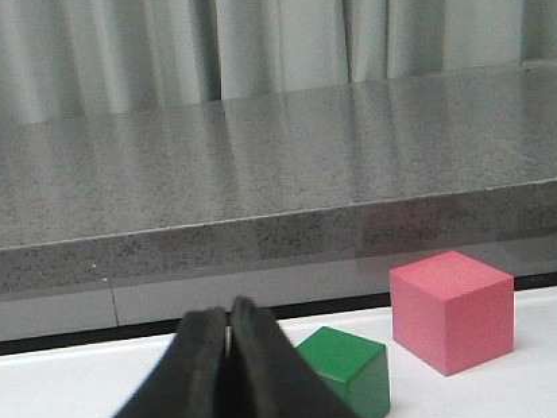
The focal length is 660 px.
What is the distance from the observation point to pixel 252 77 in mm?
1152

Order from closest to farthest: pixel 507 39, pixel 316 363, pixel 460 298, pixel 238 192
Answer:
1. pixel 316 363
2. pixel 460 298
3. pixel 238 192
4. pixel 507 39

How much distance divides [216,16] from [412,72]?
1.162 feet

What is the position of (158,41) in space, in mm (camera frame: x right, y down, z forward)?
(-208, -291, 1131)

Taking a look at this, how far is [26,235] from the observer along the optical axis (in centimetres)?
54.9

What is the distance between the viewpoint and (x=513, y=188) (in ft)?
1.797

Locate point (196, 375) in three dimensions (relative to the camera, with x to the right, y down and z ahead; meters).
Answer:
(-0.012, 0.023, 0.092)

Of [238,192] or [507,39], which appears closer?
[238,192]

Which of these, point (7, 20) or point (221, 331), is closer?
point (221, 331)

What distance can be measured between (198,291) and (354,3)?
28.90 inches

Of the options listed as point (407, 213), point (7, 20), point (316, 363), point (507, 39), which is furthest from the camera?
point (507, 39)

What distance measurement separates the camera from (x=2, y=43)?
3.546ft

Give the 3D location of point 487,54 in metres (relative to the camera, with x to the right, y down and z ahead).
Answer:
(0.364, -0.271, 1.194)

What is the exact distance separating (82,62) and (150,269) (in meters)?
0.697

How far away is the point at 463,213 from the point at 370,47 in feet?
2.147

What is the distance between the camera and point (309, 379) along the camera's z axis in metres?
0.092

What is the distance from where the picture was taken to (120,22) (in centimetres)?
109.7

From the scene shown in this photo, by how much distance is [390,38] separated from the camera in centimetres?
114.8

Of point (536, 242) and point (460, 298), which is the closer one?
point (460, 298)

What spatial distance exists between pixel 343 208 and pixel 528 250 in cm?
16.2

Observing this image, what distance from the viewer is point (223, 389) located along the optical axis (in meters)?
0.103

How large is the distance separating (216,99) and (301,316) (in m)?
0.661

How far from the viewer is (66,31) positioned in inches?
43.89
